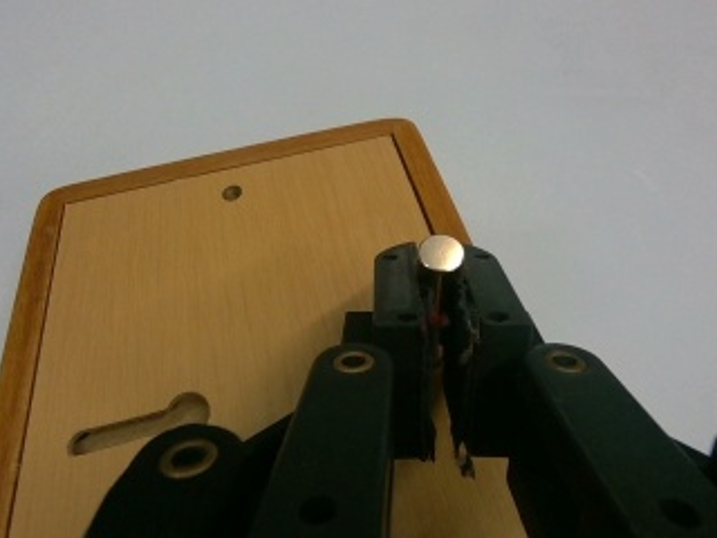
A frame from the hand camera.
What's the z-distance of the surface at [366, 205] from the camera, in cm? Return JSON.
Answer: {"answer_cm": 16.7}
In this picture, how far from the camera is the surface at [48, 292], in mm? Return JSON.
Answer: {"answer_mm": 151}
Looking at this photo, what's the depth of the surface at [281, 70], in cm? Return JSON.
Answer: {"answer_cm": 22.5}
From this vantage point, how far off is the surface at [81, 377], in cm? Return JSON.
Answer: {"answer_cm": 13.4}
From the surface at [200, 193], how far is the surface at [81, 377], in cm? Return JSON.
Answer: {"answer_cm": 7.0}
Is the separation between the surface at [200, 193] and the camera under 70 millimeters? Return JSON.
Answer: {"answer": false}
